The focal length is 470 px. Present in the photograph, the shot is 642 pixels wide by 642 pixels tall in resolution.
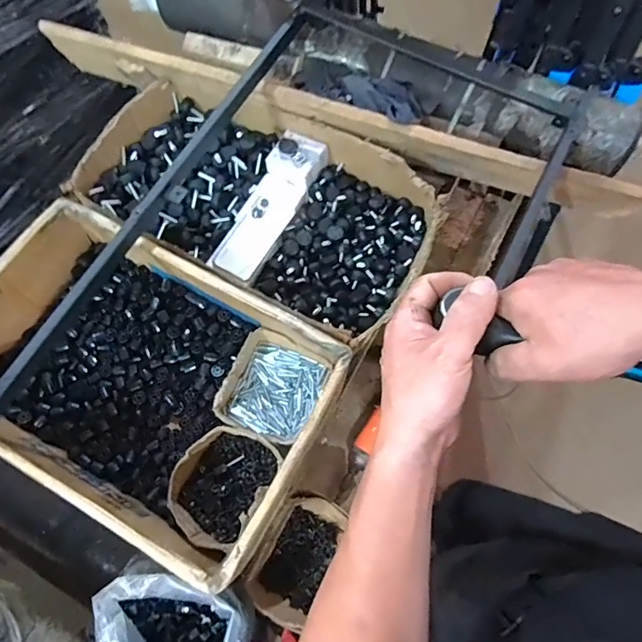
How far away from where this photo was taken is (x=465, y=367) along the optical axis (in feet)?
1.123

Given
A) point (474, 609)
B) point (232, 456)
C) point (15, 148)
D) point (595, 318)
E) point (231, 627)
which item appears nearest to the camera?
point (595, 318)

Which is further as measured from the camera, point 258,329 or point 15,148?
point 15,148

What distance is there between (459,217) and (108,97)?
1.110 m

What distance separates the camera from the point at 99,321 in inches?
31.29

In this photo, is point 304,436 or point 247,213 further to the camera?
point 247,213

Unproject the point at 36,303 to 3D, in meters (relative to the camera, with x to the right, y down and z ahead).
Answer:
(-0.479, -0.029, 0.765)

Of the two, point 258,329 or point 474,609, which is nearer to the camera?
point 474,609

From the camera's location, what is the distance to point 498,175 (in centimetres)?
81.8

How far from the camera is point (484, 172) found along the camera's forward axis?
0.835 meters

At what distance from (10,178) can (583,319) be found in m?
1.495

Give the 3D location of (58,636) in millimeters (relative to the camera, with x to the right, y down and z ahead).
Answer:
(-315, 377, 547)

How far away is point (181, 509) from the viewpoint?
0.696 meters

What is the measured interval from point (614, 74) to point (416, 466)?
80.7 centimetres

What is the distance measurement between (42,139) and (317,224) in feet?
3.285

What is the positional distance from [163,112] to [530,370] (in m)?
0.823

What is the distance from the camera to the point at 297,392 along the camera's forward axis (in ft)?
2.481

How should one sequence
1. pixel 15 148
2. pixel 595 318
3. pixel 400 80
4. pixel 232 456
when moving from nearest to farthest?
1. pixel 595 318
2. pixel 232 456
3. pixel 400 80
4. pixel 15 148

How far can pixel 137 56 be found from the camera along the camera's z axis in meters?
0.829

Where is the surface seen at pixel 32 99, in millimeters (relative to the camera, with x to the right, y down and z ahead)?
(-774, -594, 1219)

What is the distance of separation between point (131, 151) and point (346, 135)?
0.400 metres

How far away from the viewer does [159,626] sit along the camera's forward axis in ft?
1.944

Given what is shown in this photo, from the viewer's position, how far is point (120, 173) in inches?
33.68
